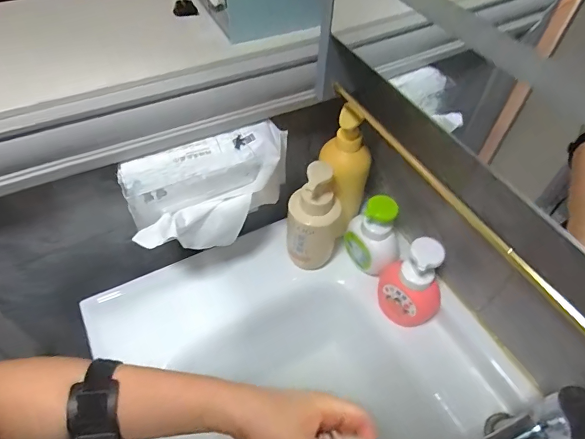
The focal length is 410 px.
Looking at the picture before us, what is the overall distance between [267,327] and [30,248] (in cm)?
37.0

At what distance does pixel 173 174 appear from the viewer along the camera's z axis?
1.650 feet

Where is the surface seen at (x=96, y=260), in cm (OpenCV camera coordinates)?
(-31.5, 6.6, 65.3)

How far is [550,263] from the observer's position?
0.533 m

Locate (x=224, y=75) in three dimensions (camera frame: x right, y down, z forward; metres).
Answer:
(-0.084, -0.180, 0.505)

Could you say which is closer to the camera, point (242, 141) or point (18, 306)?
point (242, 141)

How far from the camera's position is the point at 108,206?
58.3 centimetres

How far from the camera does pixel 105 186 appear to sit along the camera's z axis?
0.548m

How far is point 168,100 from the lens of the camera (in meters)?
0.489

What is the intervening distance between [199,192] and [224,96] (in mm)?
127

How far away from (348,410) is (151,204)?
1.093 feet

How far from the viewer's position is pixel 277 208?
28.03 inches

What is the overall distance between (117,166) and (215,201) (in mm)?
130

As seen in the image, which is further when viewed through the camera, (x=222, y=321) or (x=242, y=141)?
(x=222, y=321)

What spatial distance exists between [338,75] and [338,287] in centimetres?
33.0

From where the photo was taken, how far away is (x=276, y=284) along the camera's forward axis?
0.668 metres

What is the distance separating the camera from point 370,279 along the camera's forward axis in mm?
659

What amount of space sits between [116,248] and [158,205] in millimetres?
187

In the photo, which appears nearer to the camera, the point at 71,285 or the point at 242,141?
the point at 242,141

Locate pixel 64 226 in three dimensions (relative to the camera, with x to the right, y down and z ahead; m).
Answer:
(-0.326, 0.010, 0.581)

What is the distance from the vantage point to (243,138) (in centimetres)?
55.4
